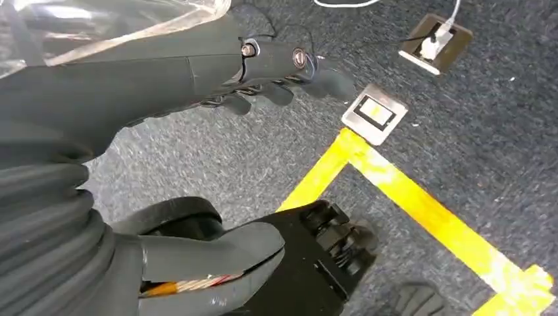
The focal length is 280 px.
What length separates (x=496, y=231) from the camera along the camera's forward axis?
58.2 cm

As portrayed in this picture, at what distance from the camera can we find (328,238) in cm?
26.8

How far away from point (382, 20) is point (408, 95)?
220 millimetres

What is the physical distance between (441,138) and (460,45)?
22.8 cm

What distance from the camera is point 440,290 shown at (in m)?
0.600

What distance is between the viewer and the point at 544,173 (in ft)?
1.870

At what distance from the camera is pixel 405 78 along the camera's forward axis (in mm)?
693

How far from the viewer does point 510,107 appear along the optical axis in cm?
60.7

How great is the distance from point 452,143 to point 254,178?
49.8 cm

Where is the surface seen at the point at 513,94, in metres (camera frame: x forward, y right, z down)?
(0.609, 0.493, -0.149)

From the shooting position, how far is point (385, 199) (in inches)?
26.24

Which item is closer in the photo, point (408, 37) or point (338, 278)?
point (338, 278)

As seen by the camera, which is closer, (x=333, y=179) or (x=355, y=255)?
(x=355, y=255)

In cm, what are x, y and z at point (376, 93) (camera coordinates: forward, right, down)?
(71.2, 22.8, -17.6)

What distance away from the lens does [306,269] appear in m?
0.229

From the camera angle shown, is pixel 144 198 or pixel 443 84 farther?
pixel 144 198

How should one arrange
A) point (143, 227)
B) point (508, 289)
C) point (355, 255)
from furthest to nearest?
point (508, 289)
point (355, 255)
point (143, 227)

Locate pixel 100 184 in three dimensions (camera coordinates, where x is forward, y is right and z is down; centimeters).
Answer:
(100.1, -66.1, 7.7)

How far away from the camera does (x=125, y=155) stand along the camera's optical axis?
0.981 meters

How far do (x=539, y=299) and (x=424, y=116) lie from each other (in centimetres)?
42.5

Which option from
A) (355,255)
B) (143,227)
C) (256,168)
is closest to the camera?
(143,227)

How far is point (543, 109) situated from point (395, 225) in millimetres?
390

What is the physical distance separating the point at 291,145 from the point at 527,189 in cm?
52.8
